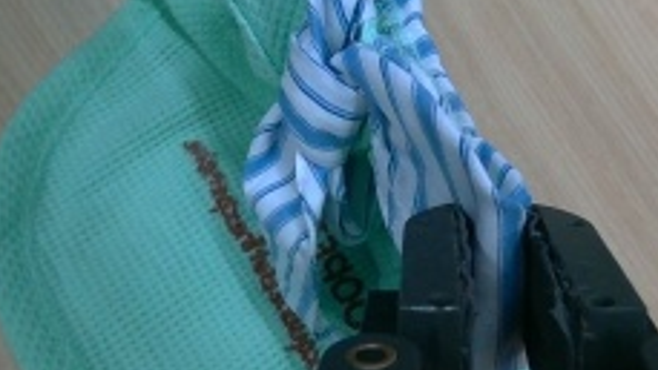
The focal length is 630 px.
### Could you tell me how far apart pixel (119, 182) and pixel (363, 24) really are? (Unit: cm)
11.7 cm

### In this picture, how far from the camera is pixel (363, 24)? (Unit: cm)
10.2 cm

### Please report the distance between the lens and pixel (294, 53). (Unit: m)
0.103 m

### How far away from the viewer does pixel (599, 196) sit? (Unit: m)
0.201 m

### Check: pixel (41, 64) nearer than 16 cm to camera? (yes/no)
no

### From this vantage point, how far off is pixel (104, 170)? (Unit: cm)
19.6 cm

